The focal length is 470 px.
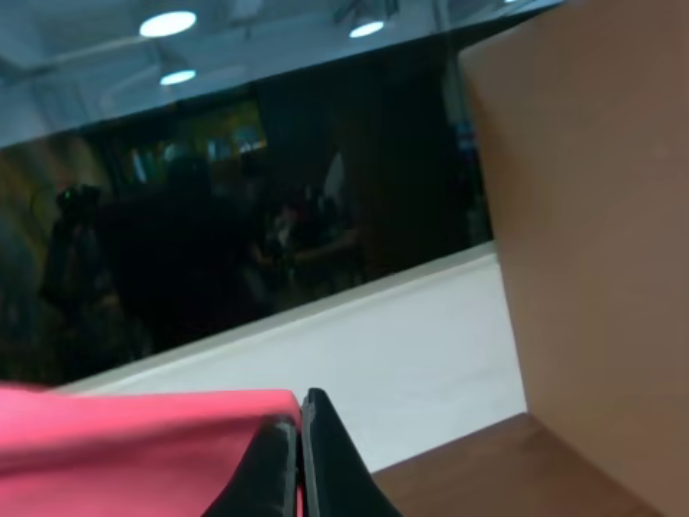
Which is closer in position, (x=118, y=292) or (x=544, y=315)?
(x=118, y=292)

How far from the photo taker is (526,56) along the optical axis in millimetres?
716

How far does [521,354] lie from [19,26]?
3.599 ft

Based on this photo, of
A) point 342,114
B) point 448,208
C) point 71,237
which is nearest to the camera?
point 71,237

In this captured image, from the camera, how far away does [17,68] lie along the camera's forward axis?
70.1 centimetres

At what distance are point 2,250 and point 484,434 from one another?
1.001 metres

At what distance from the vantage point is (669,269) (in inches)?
24.34

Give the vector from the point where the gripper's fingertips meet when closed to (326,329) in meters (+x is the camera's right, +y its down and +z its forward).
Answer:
(-0.026, 0.101, 0.799)

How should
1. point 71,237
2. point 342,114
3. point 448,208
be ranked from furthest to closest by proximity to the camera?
1. point 448,208
2. point 342,114
3. point 71,237

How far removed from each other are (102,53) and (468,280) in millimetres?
789

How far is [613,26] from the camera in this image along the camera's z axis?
571 mm

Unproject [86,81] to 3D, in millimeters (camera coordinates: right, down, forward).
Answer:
(-430, -297, 734)

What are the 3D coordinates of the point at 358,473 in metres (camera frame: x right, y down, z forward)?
(0.002, 0.029, 0.063)

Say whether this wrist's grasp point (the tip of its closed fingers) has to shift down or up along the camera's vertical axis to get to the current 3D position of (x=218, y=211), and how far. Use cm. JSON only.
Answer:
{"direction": "up", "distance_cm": 12.0}

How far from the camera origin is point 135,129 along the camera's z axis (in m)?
0.772

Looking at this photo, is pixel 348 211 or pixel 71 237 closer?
pixel 71 237

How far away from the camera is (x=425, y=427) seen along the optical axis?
3.283 feet

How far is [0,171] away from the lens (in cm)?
72.1

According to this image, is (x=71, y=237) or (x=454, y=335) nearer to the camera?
(x=71, y=237)

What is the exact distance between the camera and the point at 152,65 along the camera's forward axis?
0.759 m

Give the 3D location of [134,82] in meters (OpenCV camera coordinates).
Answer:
(-0.357, -0.299, 0.756)

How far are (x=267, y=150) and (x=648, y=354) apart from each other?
0.673m

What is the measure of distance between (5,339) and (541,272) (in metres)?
0.956

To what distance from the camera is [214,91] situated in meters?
0.799

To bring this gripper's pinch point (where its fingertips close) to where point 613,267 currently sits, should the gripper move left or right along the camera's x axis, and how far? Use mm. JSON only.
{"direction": "right", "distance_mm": 390}

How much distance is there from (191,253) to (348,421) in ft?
1.497

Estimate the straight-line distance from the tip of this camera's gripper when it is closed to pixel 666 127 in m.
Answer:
0.619
